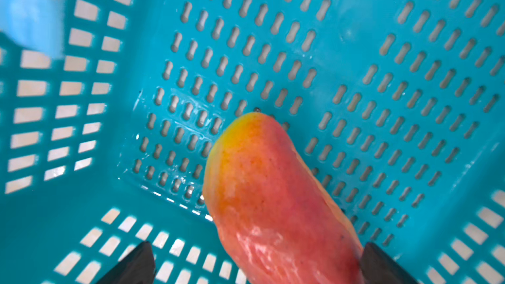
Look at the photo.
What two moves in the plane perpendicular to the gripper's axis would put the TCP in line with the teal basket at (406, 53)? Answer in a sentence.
It's 7.5 centimetres right and 7.1 centimetres up in the gripper's frame.
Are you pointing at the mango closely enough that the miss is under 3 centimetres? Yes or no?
Yes.
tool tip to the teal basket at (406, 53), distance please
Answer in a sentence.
From the fingertips, the distance to the teal basket comes to 11.9 centimetres.
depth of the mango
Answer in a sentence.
In this image, the depth of the mango is roughly 8.9 centimetres.
